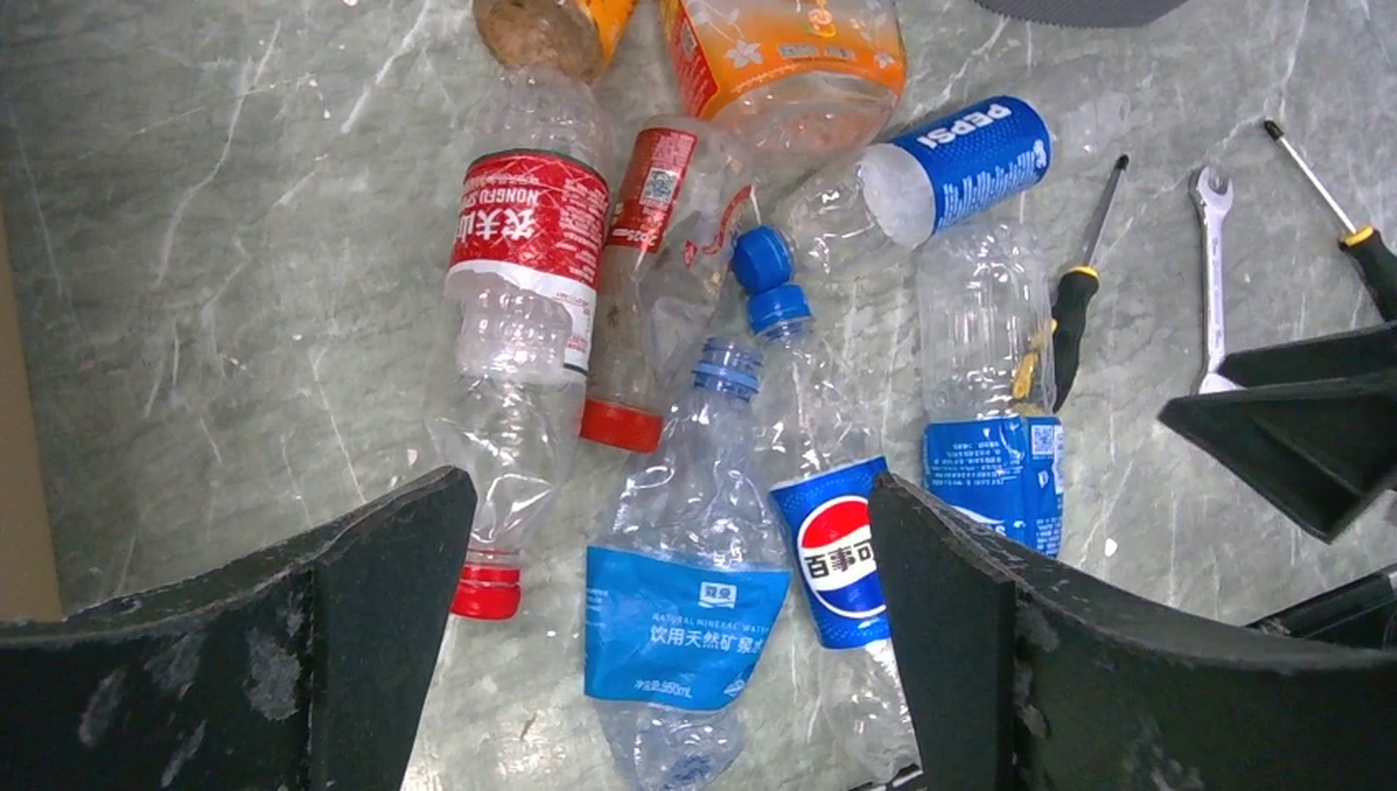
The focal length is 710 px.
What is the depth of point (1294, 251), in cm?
48.8
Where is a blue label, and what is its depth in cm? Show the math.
Location: (681, 618)
Edge pixels: (585, 621), (765, 644)
Size in the image = √((765 - 585)² + (644 - 621)²) = 181 px
Actual size ≈ 7.8 cm
Distance from the camera = focal length × actual size / size in the image = 710 × 7.8 / 181 = 30.6 cm
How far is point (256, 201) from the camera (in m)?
0.312
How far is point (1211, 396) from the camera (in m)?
0.309
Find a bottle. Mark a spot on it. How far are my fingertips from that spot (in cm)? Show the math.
Where the fingertips would meet: pixel (667, 483), depth ≈ 14.9 cm
Bottle: pixel (686, 561), depth ≈ 30.9 cm
Forward = object depth - fingertip depth = 30.9 - 14.9 = 16.0 cm
Right of the fingertips ≈ 0.1 cm
Down from the fingertips ≈ 5.2 cm
Straight-line distance = √(forward² + right² + down²) = √(16.0² + 0.1² + 5.2²) = 16.8 cm
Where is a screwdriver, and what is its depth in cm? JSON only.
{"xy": [1359, 243], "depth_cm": 49.0}
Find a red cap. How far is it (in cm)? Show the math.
Location: (618, 427)
Edge pixels: (581, 416), (660, 436)
Size in the image = √((660 - 581)² + (436 - 416)²) = 81 px
Actual size ≈ 3.6 cm
Distance from the camera = focal length × actual size / size in the image = 710 × 3.6 / 81 = 31.6 cm
